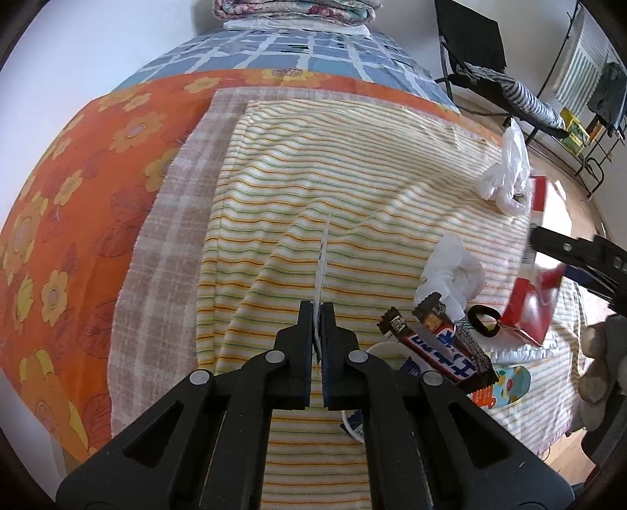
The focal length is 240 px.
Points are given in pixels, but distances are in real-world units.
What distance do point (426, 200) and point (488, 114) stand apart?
1.654 metres

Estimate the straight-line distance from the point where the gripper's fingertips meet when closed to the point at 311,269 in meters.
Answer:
0.047

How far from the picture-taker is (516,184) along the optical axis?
0.213m

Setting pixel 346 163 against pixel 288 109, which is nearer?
pixel 346 163

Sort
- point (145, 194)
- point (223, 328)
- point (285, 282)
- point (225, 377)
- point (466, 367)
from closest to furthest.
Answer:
point (225, 377) < point (466, 367) < point (223, 328) < point (285, 282) < point (145, 194)

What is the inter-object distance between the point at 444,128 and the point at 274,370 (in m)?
0.397

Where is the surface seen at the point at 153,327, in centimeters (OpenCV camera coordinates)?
(-11.7, 5.8, 14.1)

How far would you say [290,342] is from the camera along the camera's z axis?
8.9 cm

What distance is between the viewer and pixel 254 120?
0.809 feet

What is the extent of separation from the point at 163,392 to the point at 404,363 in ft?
0.545

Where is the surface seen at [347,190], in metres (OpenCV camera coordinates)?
(0.030, -0.052, 0.213)

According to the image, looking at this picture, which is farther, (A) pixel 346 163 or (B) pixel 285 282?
(A) pixel 346 163

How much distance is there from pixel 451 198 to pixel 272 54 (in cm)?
60.3

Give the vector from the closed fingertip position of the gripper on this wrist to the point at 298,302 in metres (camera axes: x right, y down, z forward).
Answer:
(-0.010, 0.002, 0.032)

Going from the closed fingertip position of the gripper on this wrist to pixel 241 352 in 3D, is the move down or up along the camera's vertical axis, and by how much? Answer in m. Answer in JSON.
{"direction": "down", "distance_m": 0.033}

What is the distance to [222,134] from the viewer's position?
0.788 feet

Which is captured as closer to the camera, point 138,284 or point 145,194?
point 138,284

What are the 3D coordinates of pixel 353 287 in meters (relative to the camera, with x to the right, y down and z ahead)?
(0.028, 0.029, 0.172)

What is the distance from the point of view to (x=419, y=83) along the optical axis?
50.6 centimetres

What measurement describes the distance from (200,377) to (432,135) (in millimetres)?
375

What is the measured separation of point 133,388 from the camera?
11.6 centimetres

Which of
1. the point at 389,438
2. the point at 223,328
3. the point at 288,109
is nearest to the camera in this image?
the point at 389,438

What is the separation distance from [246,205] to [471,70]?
3.683 ft

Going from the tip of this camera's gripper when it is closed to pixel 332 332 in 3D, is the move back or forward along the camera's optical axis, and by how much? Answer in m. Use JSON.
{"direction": "back", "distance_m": 0.037}

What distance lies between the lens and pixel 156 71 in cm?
44.6

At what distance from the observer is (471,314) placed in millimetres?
163

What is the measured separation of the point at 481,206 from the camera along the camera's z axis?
24.0cm
